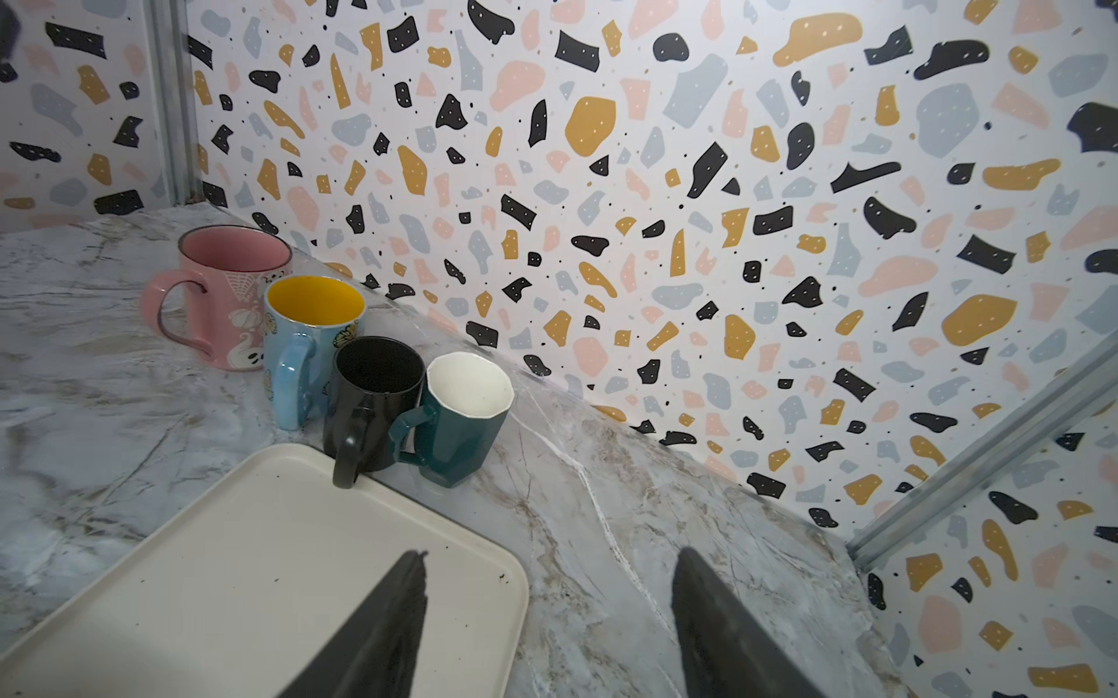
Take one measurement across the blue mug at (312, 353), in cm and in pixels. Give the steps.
Physical span ≈ 13.2 cm
Edges: (310, 416), (316, 276)
Span in pixels = √((316 − 310)² + (416 − 276)²) = 140 px
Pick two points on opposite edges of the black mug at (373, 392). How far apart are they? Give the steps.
Physical span ≈ 13.7 cm
Edges: (351, 487), (386, 338)
Span in pixels = √((386 − 351)² + (487 − 338)²) = 153 px
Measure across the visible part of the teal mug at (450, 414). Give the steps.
Physical span ≈ 7.6 cm
Edges: (421, 398), (494, 440)
Span in pixels = √((494 − 421)² + (440 − 398)²) = 84 px
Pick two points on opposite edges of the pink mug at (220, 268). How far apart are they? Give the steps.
Physical span ≈ 12.4 cm
Edges: (196, 349), (234, 225)
Span in pixels = √((234 − 196)² + (349 − 225)²) = 130 px
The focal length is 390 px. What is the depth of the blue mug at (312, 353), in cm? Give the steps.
Depth = focal length × physical span ÷ span in pixels = 390 × 13.2 ÷ 140 = 36.8 cm
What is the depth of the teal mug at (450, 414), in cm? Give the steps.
Depth = focal length × physical span ÷ span in pixels = 390 × 7.6 ÷ 84 = 35.3 cm
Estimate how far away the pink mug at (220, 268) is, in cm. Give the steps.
Depth = focal length × physical span ÷ span in pixels = 390 × 12.4 ÷ 130 = 37.2 cm
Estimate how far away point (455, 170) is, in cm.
54.0
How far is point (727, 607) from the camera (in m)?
0.073
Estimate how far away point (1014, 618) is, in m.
0.431
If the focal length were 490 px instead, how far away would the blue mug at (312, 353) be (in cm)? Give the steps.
Depth = focal length × physical span ÷ span in pixels = 490 × 13.2 ÷ 140 = 46.2 cm
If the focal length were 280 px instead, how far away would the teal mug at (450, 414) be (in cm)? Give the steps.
Depth = focal length × physical span ÷ span in pixels = 280 × 7.6 ÷ 84 = 25.3 cm
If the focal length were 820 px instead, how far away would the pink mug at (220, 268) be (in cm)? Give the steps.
Depth = focal length × physical span ÷ span in pixels = 820 × 12.4 ÷ 130 = 78.2 cm
